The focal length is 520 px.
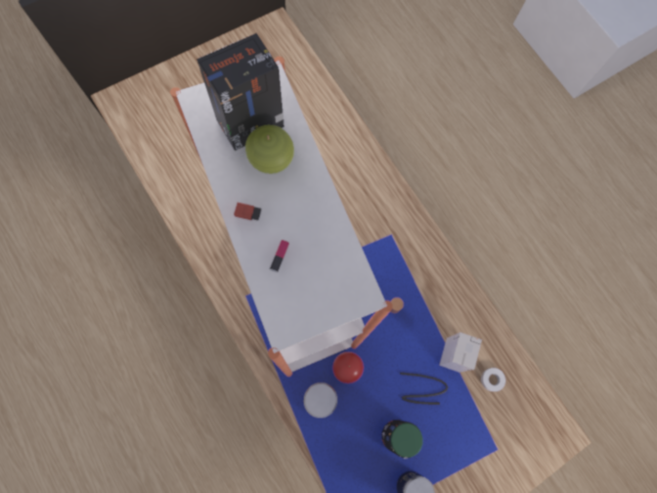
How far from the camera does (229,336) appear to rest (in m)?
1.986

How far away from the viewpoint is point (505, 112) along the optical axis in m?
2.310

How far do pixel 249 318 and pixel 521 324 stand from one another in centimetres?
118.2

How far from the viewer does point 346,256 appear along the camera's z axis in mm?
819

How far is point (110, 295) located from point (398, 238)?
1178 millimetres

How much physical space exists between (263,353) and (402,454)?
0.436 m

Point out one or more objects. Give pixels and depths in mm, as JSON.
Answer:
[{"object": "plug", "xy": [246, 211], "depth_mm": 819}, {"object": "box", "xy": [242, 88], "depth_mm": 721}]

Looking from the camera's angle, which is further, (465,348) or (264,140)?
(465,348)

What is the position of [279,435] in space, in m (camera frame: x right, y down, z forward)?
(-0.177, 0.687, 1.892)

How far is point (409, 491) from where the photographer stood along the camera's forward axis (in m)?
1.184

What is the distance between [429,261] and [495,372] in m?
0.346

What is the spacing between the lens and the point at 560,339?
2.026 m

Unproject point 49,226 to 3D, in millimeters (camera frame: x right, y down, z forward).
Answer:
(-1086, -78, 2083)

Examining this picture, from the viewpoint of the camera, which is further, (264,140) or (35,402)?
(35,402)

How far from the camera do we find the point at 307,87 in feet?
5.250

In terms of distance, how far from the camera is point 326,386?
1.316m

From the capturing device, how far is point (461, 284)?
1.441m
